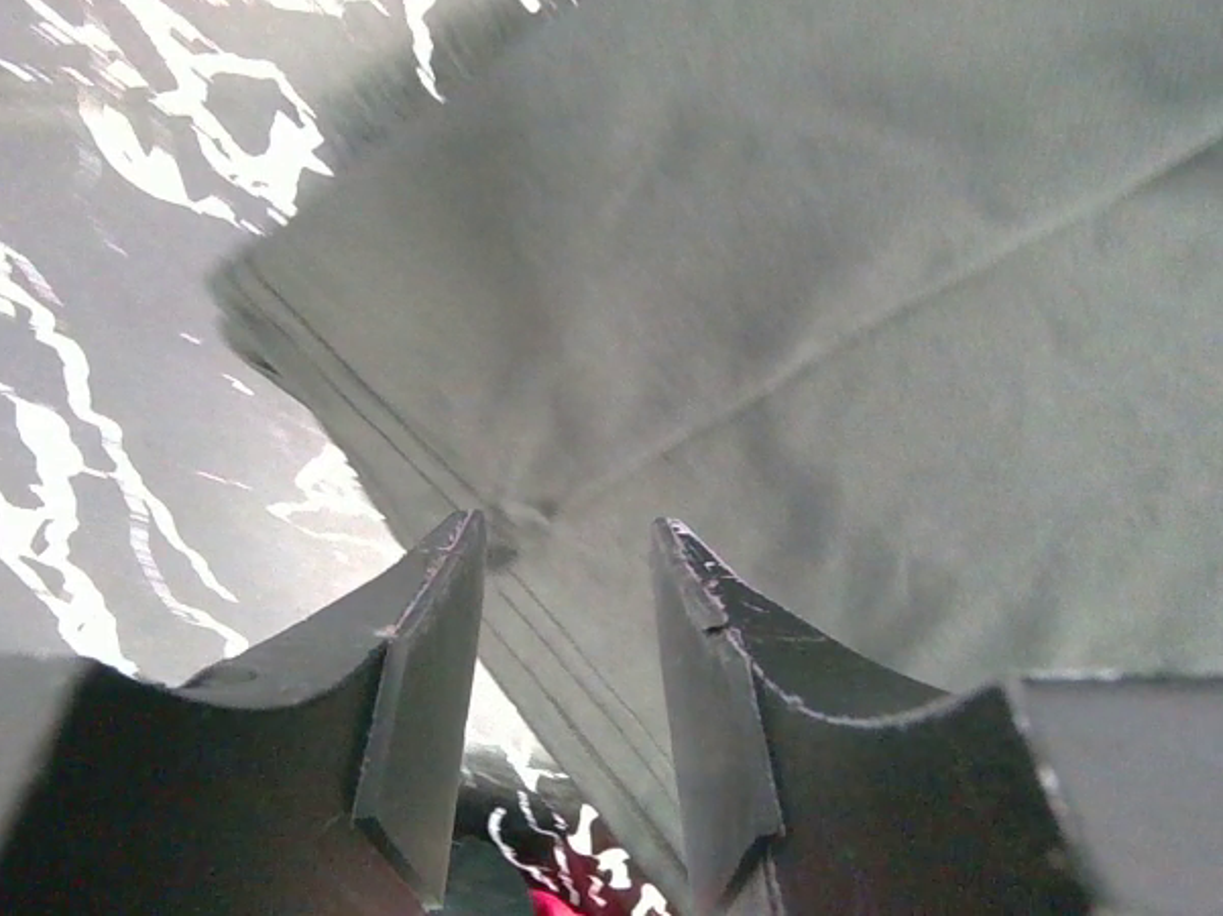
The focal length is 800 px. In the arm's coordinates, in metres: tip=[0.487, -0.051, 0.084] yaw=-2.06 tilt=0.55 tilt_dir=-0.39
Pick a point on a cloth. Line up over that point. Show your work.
Cloth: at (810, 253)
Where the gripper would land: (586, 424)
Gap right in the image ≈ 0.055 m
Gap up in the image ≈ 0.047 m
Image right, in the arm's axes = (cos(yaw), sin(yaw)) = (cos(-2.06), sin(-2.06)) = (-0.470, -0.883)
Image up, in the arm's axes = (-sin(yaw), cos(yaw)) = (0.883, -0.470)
Move = gap right · image right + gap up · image up = 0.055 · (-0.470, -0.883) + 0.047 · (0.883, -0.470) = (0.016, -0.071) m
New position = tip + move = (0.487, -0.051) + (0.016, -0.071) = (0.503, -0.122) m
Distance to move = √(0.016² + (-0.071)²) = 0.073 m
Already lined up (within 0.02 m)? 0.073 ≥ 0.02, so no
